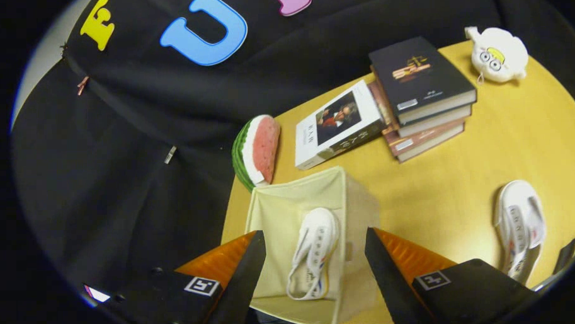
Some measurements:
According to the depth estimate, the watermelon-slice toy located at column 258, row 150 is 585 mm from the camera.
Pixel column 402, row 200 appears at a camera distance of 350 mm.
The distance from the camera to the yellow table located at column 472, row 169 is 266 mm.
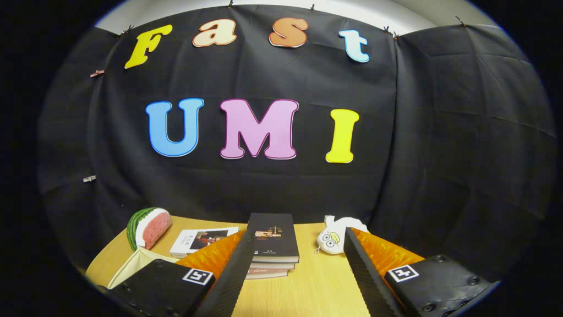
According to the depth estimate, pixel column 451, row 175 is 569 mm from the camera.
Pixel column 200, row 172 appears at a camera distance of 813 mm.
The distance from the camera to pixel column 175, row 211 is 823 mm.
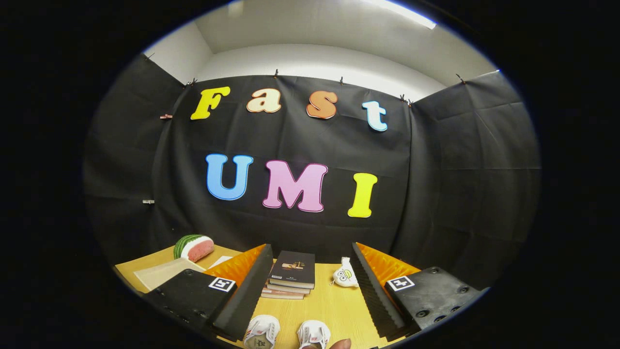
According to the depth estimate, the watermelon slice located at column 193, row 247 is 499 mm from the camera.
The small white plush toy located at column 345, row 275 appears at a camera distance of 528 mm.
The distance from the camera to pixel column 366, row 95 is 957 mm.
